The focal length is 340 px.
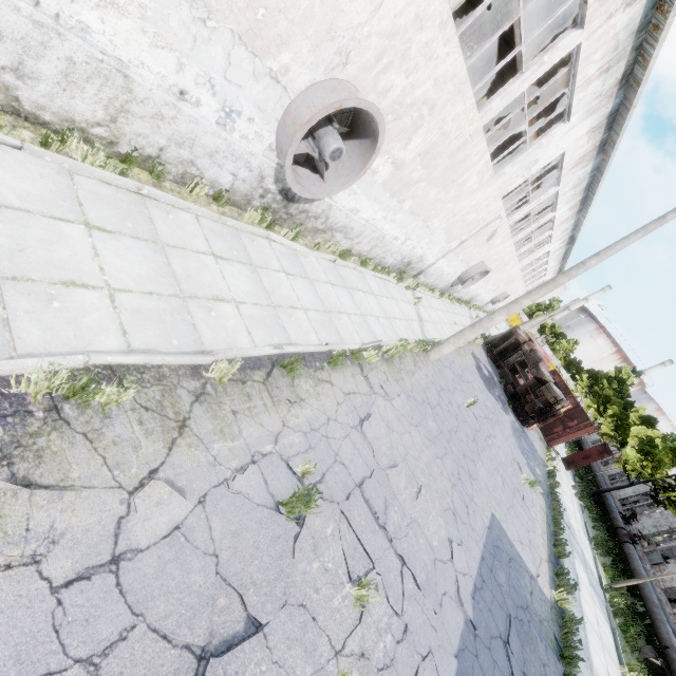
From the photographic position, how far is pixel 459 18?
20.5 metres

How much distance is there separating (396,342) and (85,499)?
337 inches

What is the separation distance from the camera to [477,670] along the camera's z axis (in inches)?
216

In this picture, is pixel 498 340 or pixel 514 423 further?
pixel 498 340

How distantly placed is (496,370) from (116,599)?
25.6 m

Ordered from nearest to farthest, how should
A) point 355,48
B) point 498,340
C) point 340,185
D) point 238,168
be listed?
point 355,48, point 238,168, point 340,185, point 498,340

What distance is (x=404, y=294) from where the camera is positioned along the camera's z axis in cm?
1552

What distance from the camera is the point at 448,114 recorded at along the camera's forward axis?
826 cm

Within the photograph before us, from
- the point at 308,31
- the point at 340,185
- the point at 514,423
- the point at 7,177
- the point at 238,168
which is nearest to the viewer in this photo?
the point at 7,177

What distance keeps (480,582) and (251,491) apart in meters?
5.88

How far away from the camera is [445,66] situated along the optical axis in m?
6.95

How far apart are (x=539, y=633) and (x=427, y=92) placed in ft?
40.8

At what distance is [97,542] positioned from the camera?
9.16 ft

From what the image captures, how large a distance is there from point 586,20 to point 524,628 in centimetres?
1353

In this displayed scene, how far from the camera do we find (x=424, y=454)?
27.0 feet

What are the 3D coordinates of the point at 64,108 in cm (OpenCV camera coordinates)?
(-373, -314, 461)

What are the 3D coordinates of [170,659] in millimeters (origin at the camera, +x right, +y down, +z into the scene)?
(-1358, 2609, 2742)

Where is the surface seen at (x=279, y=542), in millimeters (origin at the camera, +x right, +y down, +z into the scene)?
(-687, 2394, 3959)

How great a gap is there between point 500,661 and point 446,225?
13287mm

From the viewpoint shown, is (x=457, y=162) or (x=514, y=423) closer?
(x=457, y=162)

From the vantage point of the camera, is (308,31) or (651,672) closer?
(308,31)

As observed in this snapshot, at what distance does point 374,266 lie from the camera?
13250mm

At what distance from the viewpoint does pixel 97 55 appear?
14.1ft
